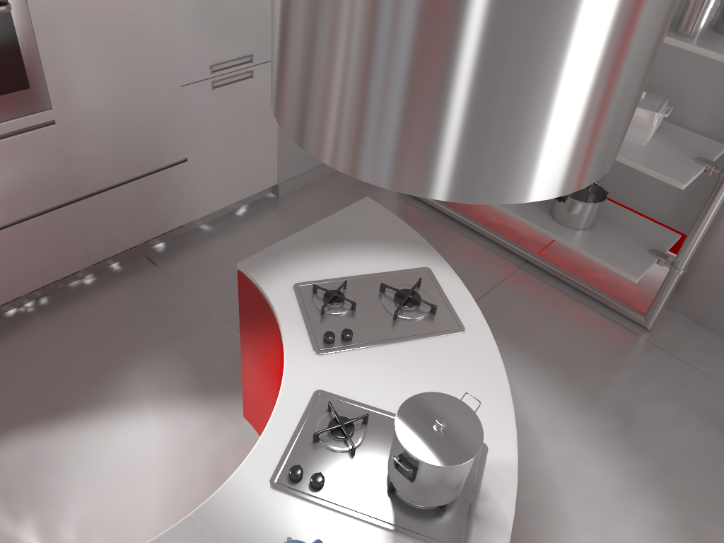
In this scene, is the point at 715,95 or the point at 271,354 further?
the point at 715,95

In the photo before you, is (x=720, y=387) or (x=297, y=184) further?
(x=297, y=184)

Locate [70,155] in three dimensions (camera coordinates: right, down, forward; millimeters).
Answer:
(-1250, -499, 2688)

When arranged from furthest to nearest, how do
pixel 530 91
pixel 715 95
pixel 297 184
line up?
1. pixel 297 184
2. pixel 715 95
3. pixel 530 91

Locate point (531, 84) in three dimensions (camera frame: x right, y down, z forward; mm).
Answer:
(221, -245, 820)

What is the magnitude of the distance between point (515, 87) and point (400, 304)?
1.08 metres

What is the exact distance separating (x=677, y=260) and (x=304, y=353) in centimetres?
208

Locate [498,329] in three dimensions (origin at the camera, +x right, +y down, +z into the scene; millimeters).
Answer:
(683, 288, 3130)

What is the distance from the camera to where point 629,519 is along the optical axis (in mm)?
2395

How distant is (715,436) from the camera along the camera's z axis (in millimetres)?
2742

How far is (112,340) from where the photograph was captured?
9.29ft

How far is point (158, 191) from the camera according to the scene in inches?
123

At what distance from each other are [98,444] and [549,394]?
1917 mm

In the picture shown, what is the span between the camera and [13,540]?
2115 millimetres

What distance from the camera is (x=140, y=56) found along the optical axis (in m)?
2.70

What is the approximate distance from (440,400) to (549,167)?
2.07 feet

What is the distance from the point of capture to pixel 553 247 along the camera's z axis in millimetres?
3709

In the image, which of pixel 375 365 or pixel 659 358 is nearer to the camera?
pixel 375 365

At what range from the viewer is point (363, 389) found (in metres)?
1.63

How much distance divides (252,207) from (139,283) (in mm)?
870

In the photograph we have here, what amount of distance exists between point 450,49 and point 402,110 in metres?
0.11

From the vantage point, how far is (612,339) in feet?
10.3

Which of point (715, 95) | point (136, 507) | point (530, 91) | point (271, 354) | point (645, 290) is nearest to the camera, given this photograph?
point (530, 91)
